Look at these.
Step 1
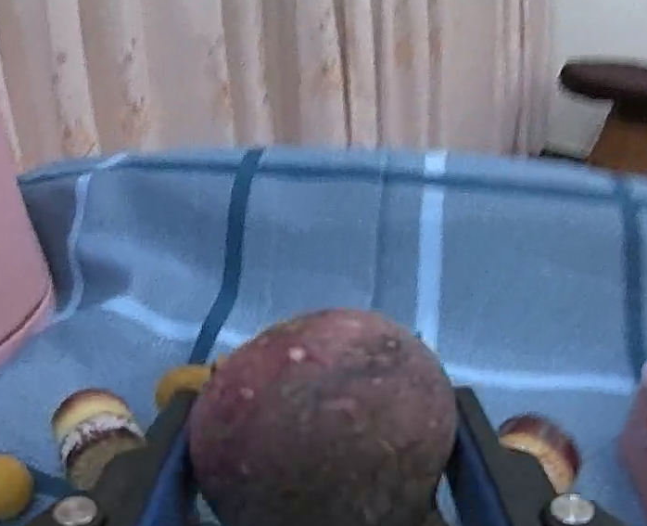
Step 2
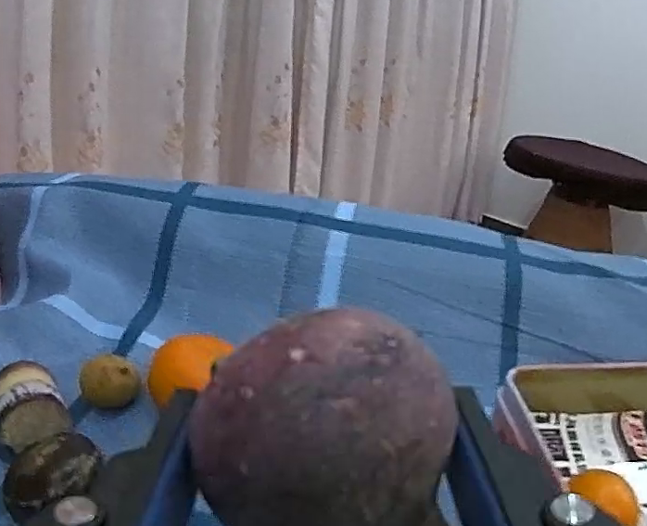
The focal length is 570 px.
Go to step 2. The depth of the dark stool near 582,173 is 180 centimeters.
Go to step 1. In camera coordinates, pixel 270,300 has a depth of 29 centimeters.
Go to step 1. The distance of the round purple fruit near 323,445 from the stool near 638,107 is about 199 centimeters.
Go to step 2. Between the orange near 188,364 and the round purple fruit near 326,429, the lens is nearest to the round purple fruit.
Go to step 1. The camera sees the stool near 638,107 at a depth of 167 centimeters.
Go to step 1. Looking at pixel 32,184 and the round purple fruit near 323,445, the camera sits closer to the round purple fruit near 323,445.
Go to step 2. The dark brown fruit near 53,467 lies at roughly 18 centimeters from the camera.
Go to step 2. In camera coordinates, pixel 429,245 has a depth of 33 centimeters.
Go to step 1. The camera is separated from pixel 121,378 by 25 centimeters.
